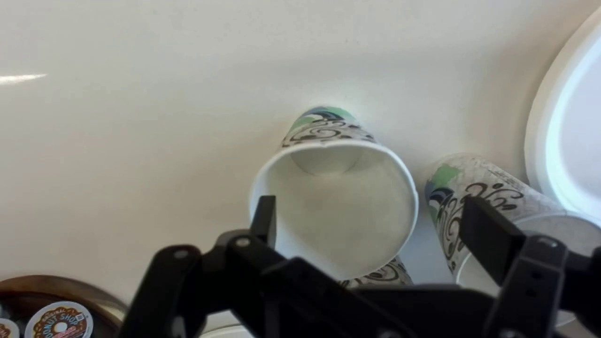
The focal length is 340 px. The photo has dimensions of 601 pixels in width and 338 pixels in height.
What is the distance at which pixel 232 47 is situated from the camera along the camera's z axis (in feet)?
0.832

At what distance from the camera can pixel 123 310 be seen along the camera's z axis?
0.360 meters

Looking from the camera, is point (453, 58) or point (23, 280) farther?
point (23, 280)

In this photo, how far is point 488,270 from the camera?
136 mm

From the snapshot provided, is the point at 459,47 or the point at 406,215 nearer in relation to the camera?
the point at 406,215

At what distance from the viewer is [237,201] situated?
12.15 inches

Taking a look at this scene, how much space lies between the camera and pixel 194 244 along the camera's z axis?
1.085ft

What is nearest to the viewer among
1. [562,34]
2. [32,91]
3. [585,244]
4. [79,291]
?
[585,244]

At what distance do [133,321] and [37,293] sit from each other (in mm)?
347

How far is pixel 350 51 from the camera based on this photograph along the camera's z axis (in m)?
0.252

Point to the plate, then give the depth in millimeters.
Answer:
[540,136], 260 millimeters

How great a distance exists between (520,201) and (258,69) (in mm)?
193

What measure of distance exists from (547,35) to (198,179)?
28.8cm

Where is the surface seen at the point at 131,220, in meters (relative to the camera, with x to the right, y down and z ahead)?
(-0.159, 0.047, 0.321)

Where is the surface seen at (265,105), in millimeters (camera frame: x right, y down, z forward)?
(-29, -51, 271)

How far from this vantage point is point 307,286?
8.7 centimetres

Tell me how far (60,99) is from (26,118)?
0.037 meters

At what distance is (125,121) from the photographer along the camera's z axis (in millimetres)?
280
